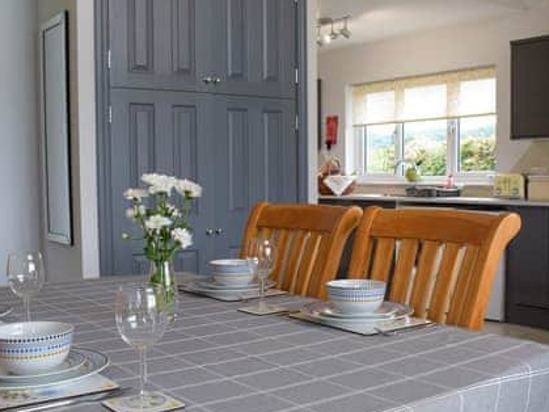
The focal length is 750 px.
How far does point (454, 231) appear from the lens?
5.87 feet

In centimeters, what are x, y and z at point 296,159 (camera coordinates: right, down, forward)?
(13, -27, 445)

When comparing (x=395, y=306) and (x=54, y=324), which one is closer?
(x=54, y=324)

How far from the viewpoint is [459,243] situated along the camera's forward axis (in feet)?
5.82

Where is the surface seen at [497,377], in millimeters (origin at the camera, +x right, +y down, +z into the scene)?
(359, 275, 1201)

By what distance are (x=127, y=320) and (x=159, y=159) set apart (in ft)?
9.52

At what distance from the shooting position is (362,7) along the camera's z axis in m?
5.56

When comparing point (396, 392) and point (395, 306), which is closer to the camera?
point (396, 392)

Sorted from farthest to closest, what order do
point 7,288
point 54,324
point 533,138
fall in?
point 533,138 > point 7,288 > point 54,324

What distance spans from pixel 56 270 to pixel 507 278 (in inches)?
116

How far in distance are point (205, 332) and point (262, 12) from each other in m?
3.02

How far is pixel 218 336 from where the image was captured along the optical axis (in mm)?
1518

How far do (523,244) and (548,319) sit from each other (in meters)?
0.51

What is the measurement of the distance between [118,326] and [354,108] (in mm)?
6367

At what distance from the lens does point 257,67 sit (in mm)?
4254

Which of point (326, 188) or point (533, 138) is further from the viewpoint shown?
point (326, 188)

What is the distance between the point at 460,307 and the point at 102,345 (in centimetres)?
79

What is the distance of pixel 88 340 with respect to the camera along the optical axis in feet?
4.95

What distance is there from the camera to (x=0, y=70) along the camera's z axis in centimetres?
423

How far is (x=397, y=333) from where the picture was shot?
1507 mm

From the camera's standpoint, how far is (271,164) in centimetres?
435

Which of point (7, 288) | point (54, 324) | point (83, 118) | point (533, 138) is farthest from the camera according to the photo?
point (533, 138)

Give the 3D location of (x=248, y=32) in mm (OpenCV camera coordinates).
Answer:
(-144, -959, 4206)
